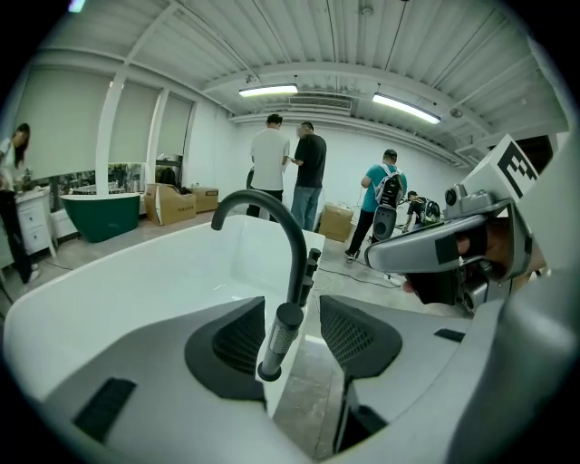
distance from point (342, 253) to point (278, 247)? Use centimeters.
About 141cm apart.

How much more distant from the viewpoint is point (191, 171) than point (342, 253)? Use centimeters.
Point (191, 171) is 47cm farther back.

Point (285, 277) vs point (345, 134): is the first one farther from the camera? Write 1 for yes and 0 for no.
0

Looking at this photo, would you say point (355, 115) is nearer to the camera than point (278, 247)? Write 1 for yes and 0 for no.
0

